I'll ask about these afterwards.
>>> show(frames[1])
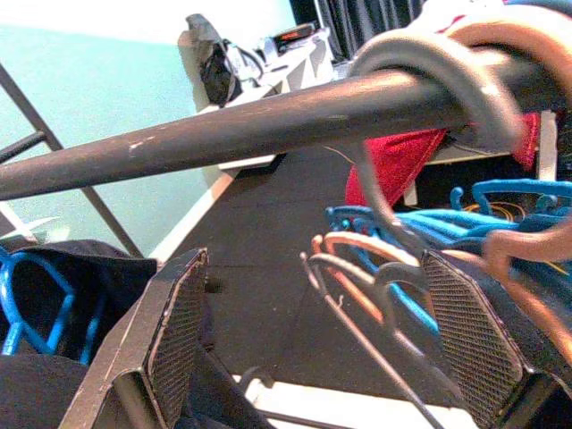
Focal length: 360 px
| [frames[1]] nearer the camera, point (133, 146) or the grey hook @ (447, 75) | The grey hook @ (447, 75) |
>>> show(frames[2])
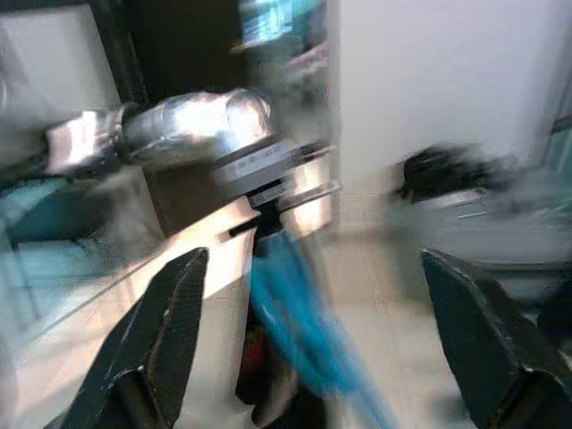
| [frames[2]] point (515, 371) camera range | 7 cm |
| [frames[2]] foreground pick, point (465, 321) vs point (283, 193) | Point (465, 321) |
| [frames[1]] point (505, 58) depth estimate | 8 cm |
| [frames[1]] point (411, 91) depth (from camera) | 9 cm |
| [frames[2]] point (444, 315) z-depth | 10 cm |
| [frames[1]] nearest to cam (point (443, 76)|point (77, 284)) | Point (443, 76) |
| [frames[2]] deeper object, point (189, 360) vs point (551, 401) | Point (189, 360) |
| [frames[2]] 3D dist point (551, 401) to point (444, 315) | 3 cm |
